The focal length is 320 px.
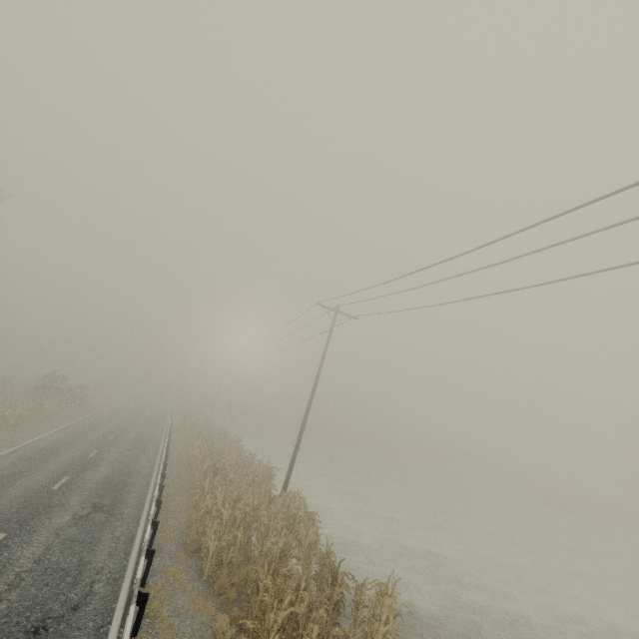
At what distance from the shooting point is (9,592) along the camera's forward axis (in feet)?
23.9

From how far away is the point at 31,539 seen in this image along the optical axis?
942 centimetres

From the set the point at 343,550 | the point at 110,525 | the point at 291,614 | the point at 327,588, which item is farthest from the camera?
the point at 343,550

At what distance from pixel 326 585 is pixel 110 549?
6793 millimetres

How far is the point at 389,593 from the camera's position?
8875mm

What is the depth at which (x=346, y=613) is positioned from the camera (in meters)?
10.3

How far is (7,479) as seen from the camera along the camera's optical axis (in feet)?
43.0

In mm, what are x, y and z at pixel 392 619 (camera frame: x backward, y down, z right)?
(-8945, 8400, 2055)

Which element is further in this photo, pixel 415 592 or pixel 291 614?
pixel 415 592

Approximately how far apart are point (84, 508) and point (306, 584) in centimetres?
923

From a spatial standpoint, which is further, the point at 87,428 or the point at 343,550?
the point at 87,428

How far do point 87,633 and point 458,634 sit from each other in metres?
10.9

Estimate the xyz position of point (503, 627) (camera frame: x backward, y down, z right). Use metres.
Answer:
(-11.62, 11.20, 6.70)

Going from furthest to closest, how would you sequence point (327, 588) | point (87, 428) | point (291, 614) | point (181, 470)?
point (87, 428) → point (181, 470) → point (327, 588) → point (291, 614)

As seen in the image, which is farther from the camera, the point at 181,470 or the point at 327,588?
the point at 181,470
